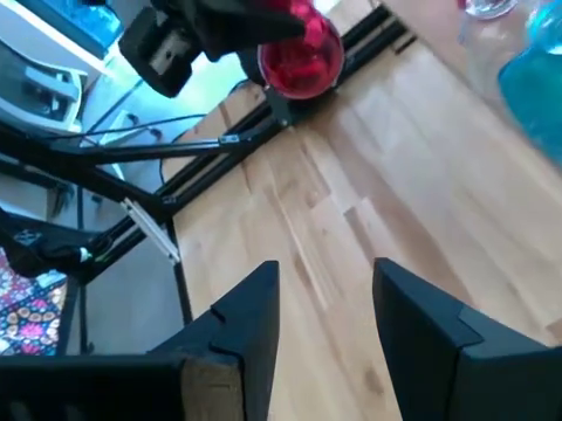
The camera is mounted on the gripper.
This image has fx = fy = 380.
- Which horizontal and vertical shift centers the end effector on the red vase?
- Shift 0.4 cm left and 6.2 cm up.
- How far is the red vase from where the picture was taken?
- The red vase sits about 29.0 cm away.
